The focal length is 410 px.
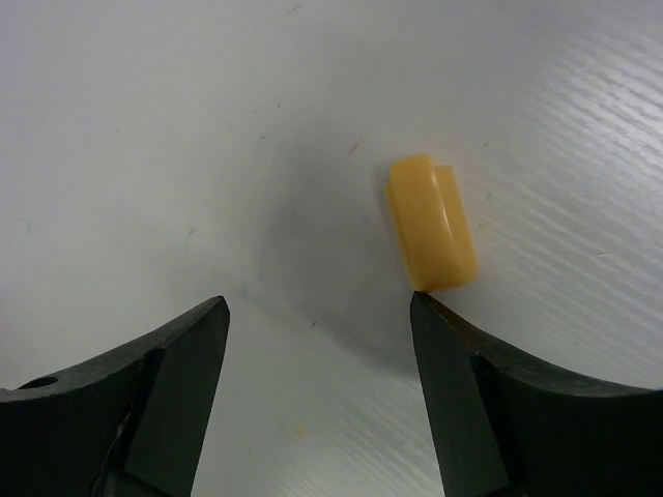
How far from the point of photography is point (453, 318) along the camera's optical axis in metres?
0.12

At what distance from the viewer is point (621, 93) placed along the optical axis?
121 mm

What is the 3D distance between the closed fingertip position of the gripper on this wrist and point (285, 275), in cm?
2.6

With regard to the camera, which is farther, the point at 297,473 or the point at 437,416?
the point at 297,473

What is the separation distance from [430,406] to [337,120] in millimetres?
103

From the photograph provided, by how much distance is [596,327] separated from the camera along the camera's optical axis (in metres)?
0.13

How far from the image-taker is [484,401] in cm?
7.9

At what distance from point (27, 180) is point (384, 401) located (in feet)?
0.69

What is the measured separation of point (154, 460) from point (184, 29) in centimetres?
15.9

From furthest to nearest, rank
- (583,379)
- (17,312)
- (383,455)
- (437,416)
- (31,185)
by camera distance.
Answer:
1. (17,312)
2. (31,185)
3. (383,455)
4. (437,416)
5. (583,379)

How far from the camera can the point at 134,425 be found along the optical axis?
3.17 inches

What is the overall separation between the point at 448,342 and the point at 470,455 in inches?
1.05

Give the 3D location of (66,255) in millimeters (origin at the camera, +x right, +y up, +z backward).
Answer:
(-139, -2, -211)

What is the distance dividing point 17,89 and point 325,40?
0.17 m

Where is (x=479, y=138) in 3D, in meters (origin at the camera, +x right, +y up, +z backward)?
(0.048, 0.038, -0.136)

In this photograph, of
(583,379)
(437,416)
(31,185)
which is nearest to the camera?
(583,379)

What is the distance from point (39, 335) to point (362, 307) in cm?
19.3

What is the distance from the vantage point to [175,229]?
0.604ft

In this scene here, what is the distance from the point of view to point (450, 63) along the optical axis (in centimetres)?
13.5

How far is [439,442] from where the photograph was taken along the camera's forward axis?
0.379ft

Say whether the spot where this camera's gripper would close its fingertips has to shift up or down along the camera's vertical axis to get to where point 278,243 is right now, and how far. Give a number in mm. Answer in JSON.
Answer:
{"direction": "up", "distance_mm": 22}

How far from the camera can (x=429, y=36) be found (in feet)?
0.45

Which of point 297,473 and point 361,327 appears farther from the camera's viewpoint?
point 297,473

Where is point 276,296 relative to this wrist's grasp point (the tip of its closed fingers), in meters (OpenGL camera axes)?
(-0.019, 0.000, -0.023)

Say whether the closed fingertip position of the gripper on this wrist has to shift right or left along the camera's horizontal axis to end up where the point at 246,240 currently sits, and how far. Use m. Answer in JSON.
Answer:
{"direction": "left", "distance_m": 0.032}

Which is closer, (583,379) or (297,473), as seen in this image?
(583,379)

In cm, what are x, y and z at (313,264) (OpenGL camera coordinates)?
(-0.8, -0.5, -16.3)
